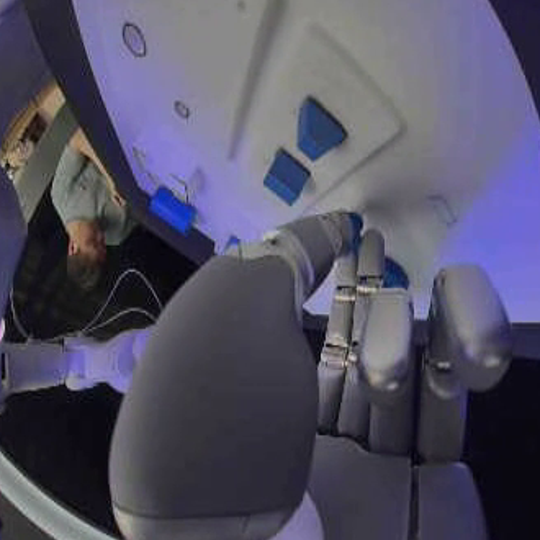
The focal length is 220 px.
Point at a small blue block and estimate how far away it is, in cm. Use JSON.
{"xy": [321, 131], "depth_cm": 8.4}
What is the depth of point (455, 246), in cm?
11.6
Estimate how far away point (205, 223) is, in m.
0.302
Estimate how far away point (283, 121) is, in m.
0.101
